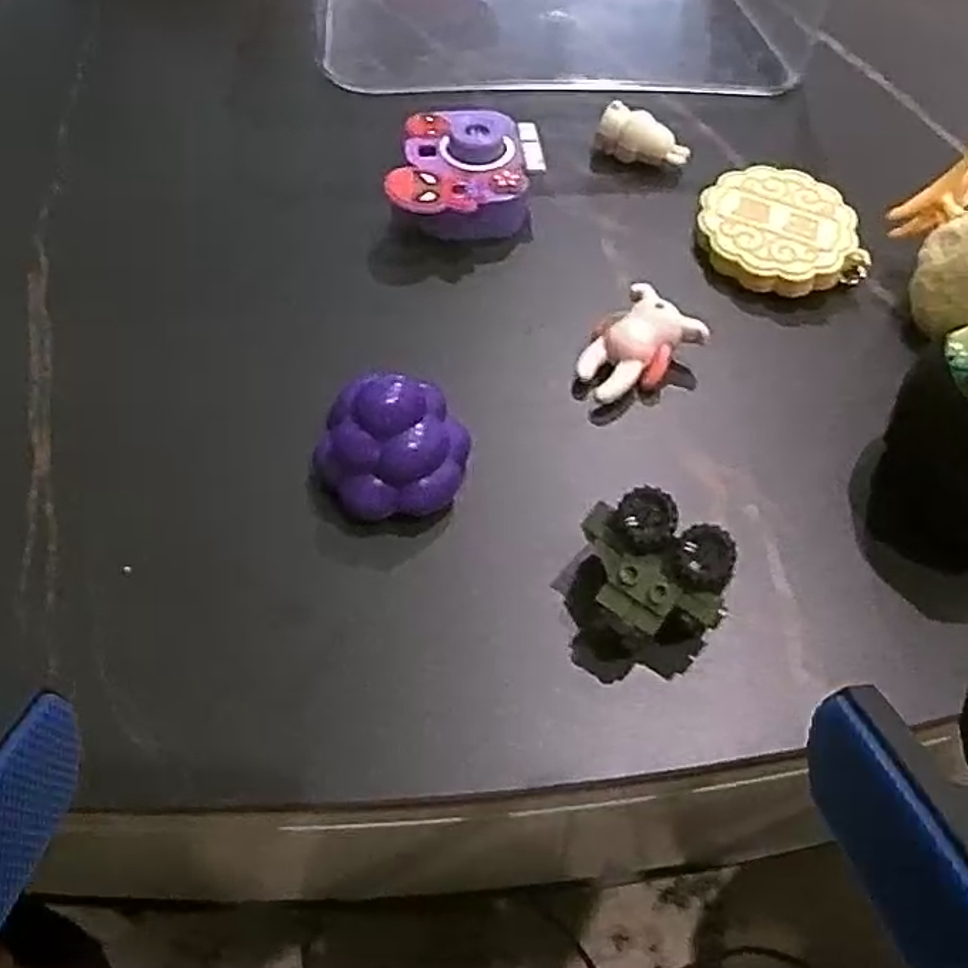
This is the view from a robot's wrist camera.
To slide the purple grape toy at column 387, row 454 away from the round cookie charm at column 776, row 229, which way do I push it, left or right, from the camera's view?
Answer: Left
In the camera's view, should the gripper head left or right to get from the purple grape toy to the round cookie charm?
Answer: Right
